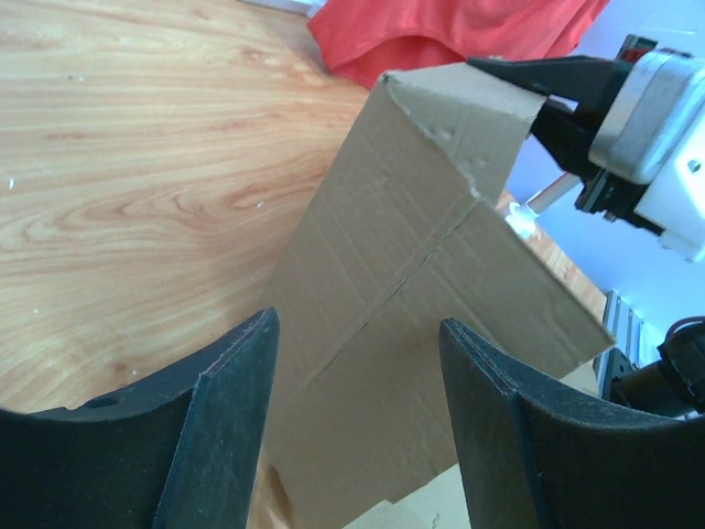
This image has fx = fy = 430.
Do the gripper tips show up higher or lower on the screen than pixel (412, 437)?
In the picture, the gripper tips appear higher than pixel (412, 437).
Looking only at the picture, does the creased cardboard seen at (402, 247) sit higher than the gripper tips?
Yes.
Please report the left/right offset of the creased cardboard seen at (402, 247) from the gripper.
Approximately 0.016 meters to the right.
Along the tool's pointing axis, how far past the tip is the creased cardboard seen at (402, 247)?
0.028 meters more.
